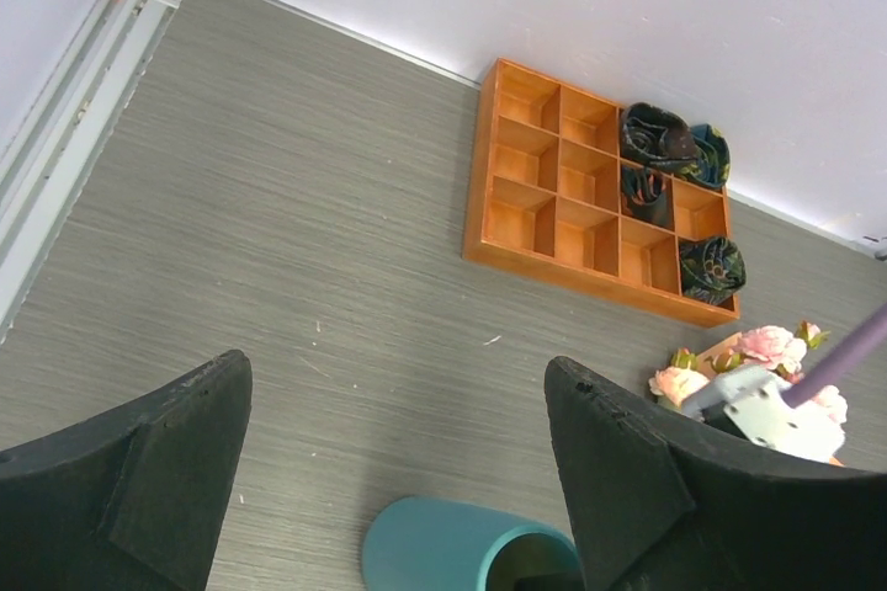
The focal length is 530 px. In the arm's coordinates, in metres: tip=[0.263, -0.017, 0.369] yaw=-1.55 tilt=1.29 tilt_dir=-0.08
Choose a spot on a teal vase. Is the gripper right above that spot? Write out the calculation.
Teal vase: at (442, 544)
Spot straight below the gripper: (267, 470)
Error right in the picture ≈ 0.095 m
Error up in the picture ≈ -0.055 m
Picture right, in the arm's axes = (cos(yaw), sin(yaw)) = (cos(-1.55), sin(-1.55)) = (0.021, -1.000)
Picture up, in the arm's axes = (-sin(yaw), cos(yaw)) = (1.000, 0.021)
Move = error right × picture right + error up × picture up = 0.095 × (0.021, -1.000) + (-0.055) × (1.000, 0.021) = (-0.053, -0.096) m
Target = tip + move = (0.263, -0.017) + (-0.053, -0.096) = (0.210, -0.113) m
Distance to move = √((-0.053)² + (-0.096)²) = 0.110 m
Lined up (within 0.02 m)? 0.110 ≥ 0.02, so no
